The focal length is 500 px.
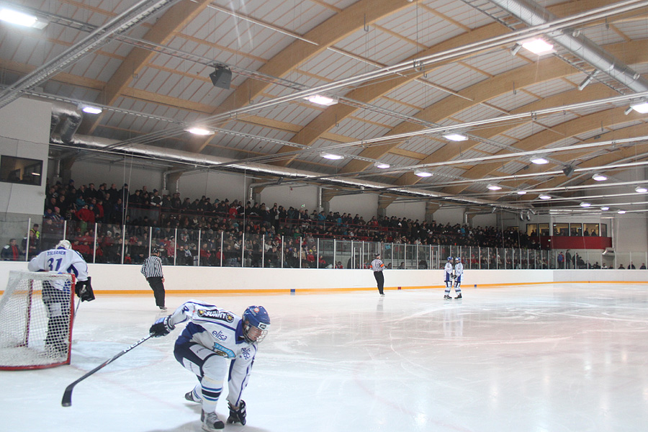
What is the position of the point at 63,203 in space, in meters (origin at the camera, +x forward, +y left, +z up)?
(15.11, 7.85, 0.38)

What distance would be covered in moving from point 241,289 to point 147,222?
3.67 metres

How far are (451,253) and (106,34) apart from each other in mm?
17862

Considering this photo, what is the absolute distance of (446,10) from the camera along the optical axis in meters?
13.9

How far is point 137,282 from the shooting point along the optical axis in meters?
14.1

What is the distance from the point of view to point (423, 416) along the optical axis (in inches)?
145

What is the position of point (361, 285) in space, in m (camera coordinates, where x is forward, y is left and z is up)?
(19.77, -1.49, -2.74)

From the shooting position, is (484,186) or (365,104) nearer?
(365,104)

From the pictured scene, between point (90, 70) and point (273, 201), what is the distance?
487 inches

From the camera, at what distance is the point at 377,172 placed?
23312 millimetres

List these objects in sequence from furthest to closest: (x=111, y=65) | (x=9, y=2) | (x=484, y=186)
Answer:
(x=484, y=186) → (x=111, y=65) → (x=9, y=2)

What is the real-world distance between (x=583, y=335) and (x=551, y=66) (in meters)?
11.6

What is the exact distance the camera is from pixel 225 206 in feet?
68.0

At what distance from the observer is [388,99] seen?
1870cm

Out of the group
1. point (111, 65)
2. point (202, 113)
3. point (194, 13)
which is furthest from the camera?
point (202, 113)

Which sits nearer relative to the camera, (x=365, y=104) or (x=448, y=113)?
(x=365, y=104)

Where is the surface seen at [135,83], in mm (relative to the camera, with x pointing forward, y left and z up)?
(15156, 5722, 4000)

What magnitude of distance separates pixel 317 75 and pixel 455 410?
1390 centimetres

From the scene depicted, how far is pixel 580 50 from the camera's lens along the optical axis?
12.6 meters

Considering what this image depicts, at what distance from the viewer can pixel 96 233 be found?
1338 centimetres

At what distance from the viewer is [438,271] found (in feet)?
75.2

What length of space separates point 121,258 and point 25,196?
2.82 m
